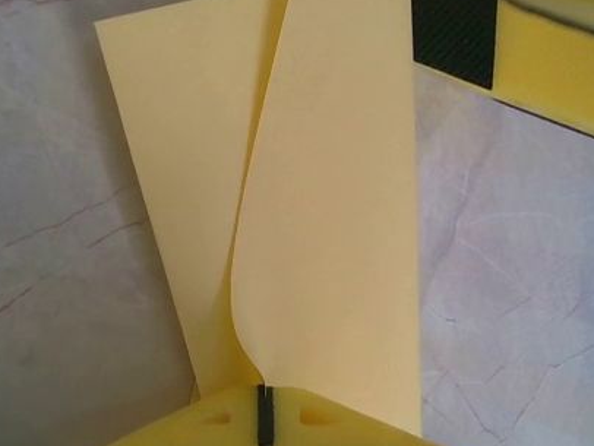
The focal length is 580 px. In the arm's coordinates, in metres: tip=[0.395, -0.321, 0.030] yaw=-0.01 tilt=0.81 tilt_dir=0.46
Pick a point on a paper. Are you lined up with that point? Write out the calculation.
Paper: pixel (321, 313)
Going straight down, the gripper lands at: (232, 402)
Offset right in the picture ≈ 0.011 m
Offset up in the picture ≈ 0.016 m
Picture right, in the arm's axes = (cos(yaw), sin(yaw)) = (cos(-0.01), sin(-0.01)) = (1.000, -0.010)
Picture up, in the arm's axes = (-sin(yaw), cos(yaw)) = (0.010, 1.000)
Move = offset right · picture right + offset up · picture up = 0.011 · (1.000, -0.010) + 0.016 · (0.010, 1.000) = (0.011, 0.016) m
Goal = tip + move = (0.395, -0.321) + (0.011, 0.016) = (0.406, -0.305) m
Distance to move = √(0.011² + 0.016²) = 0.019 m
Lined up (within 0.02 m)? 0.019 < 0.02, so yes
